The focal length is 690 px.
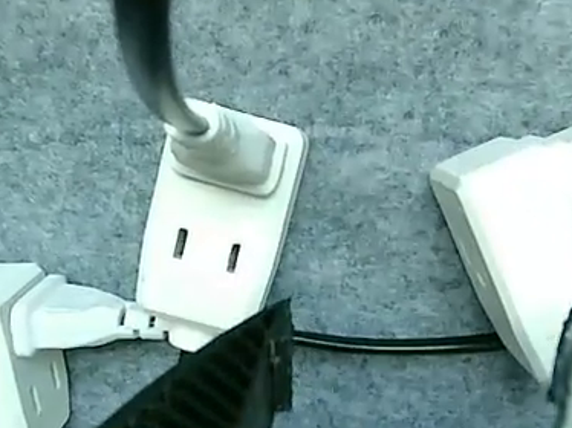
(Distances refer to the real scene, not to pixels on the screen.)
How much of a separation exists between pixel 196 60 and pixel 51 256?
0.065m

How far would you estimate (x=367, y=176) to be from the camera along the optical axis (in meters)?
0.161

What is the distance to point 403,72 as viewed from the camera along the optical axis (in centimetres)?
15.3

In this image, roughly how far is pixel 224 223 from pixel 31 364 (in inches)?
2.56

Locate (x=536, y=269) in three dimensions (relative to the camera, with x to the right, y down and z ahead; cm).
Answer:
(4.7, 1.1, 12.9)

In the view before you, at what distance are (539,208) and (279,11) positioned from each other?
7.1 centimetres

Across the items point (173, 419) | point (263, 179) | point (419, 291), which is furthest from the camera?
point (419, 291)

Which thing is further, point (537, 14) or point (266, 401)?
point (537, 14)

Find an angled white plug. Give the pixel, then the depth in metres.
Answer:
(528, 245), 0.128 metres

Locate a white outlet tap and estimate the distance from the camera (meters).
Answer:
[214,245], 0.148 meters

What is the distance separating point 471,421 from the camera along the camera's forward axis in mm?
173

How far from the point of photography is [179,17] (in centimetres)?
16.0

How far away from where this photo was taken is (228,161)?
12.6 cm

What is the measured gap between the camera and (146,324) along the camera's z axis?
164 millimetres

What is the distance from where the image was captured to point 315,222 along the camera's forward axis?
16.6cm

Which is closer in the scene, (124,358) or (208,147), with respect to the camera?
(208,147)

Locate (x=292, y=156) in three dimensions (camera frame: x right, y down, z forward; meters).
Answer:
(0.001, -0.012, 0.145)

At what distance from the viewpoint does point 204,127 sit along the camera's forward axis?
0.356ft

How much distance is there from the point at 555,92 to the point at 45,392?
14.2cm
